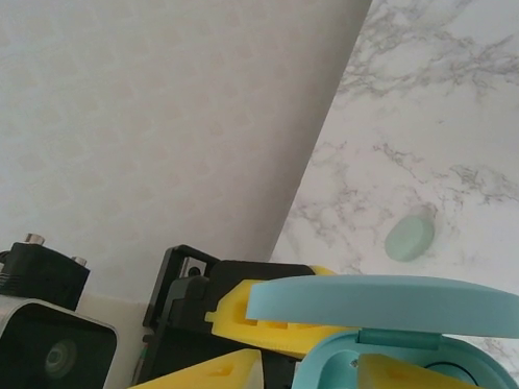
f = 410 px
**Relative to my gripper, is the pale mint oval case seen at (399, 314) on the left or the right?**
right

